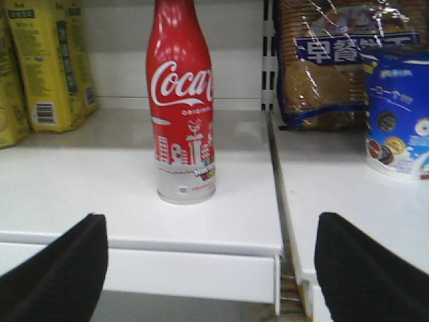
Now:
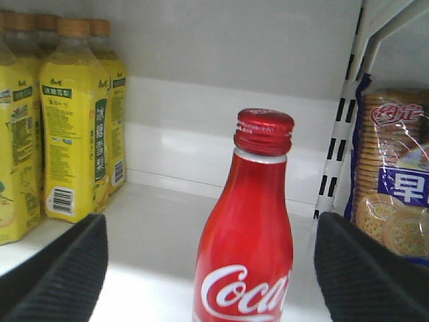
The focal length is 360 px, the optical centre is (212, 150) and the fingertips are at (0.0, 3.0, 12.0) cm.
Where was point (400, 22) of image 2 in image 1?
out of view
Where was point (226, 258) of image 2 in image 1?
[161, 59]
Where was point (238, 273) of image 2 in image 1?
[170, 66]
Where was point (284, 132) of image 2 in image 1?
out of view
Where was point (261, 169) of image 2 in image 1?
out of view
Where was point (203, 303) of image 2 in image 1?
[153, 102]
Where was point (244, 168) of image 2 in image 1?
out of view
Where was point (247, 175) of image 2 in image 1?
out of view
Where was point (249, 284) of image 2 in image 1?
[179, 74]
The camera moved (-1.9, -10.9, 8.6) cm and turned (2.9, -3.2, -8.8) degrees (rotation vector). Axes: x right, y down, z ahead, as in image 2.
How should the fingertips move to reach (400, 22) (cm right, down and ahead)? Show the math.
Match in image 1: out of view, so can't triangulate
Estimated depth ≈ 27.3 cm
Right of the camera ≈ 14.1 cm
Down from the camera ≈ -9.7 cm
Offset = (right, down, depth) - fingertips = (14.1, -9.7, 27.3) - (0.0, 3.0, 12.0) = (14.1, -12.7, 15.3) cm
Between the fingers? no
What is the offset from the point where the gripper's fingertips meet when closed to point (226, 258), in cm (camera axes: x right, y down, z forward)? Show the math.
Match in image 1: (161, 59)
Lens distortion: small
Corrected for the turn = (161, 59) rotated by (-2.9, 3.2, 8.8) degrees = (195, 73)
Parallax in y = 73 - 258 = -185 px
Pixels from centre = 73 - 150 = -77 px
Depth = (focal length * move down - pixels from centre * move ahead) / parallax = (360 * (-10.9) - (-77) * 8.6) / (-185) = (-3924 - (-662.2)) / (-185) = -3261.8 / (-185) = 17.6 cm
Right of the camera = (x - centre x) * depth / focal length = (226 - 212) * 17.6 / 360 = 0.7 cm
Down from the camera = (y - centre y) * depth / focal length = (258 - 150) * 17.6 / 360 = 5.3 cm
Offset = (right, down, depth) - fingertips = (0.7, 5.3, 17.6) - (0.0, 3.0, 12.0) = (0.7, 2.3, 5.6) cm
Between the fingers? no
